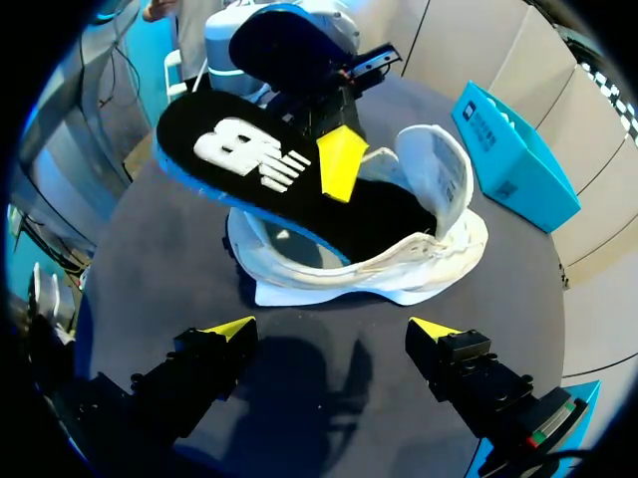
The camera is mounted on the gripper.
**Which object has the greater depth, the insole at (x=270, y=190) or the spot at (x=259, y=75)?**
That's the spot at (x=259, y=75).

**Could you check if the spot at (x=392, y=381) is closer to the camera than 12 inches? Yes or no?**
Yes

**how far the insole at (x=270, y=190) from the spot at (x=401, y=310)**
The distance is about 7.5 inches.

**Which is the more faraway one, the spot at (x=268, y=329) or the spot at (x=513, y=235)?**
I'd go with the spot at (x=513, y=235).

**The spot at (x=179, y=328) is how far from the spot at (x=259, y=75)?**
9.9 inches

